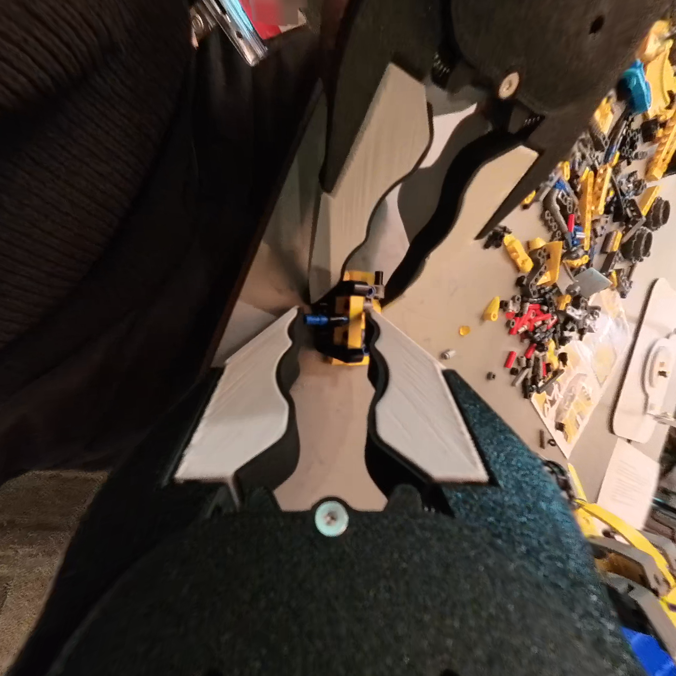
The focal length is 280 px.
farther target (the spot at pixel (636, 249), the white board near (644, 365)) ... the white board near (644, 365)
measured depth of the blue pin near (316, 320) ... 14.2 centimeters
estimated 3D distance, the assembly near (353, 321) to the white board near (644, 365) ... 48.9 centimeters
range to the yellow model near (655, 110) ... 30.3 centimeters
the assembly near (353, 321) depth (from camera) ... 14.8 centimeters
camera proximity the spot at pixel (463, 129) vs the spot at pixel (570, 409) ... the spot at pixel (463, 129)
